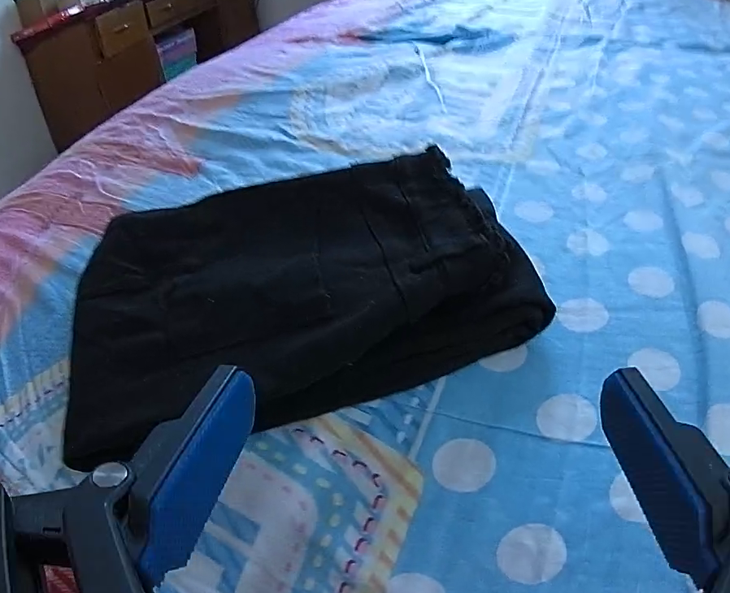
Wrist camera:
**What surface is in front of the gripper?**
A bed with a colorful patterned sheet

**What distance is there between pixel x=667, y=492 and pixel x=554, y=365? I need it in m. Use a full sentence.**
The vector from pixel x=667, y=492 to pixel x=554, y=365 has a length of 0.20 metres.

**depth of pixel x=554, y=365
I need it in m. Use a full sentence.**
Pixel x=554, y=365 is at a depth of 0.27 metres.

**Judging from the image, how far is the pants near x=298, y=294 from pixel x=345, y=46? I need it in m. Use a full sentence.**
distance from the pants near x=298, y=294 to pixel x=345, y=46 is roughly 0.67 metres

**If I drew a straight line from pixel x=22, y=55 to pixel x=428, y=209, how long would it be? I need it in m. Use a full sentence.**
The distance separating pixel x=22, y=55 and pixel x=428, y=209 is roughly 2.30 metres.

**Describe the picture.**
A gripper with two blue-padded jaws faces a folded pair of black pants lying on a bed with a blue, pink and polka-dot sheet, with wooden furniture in the background.

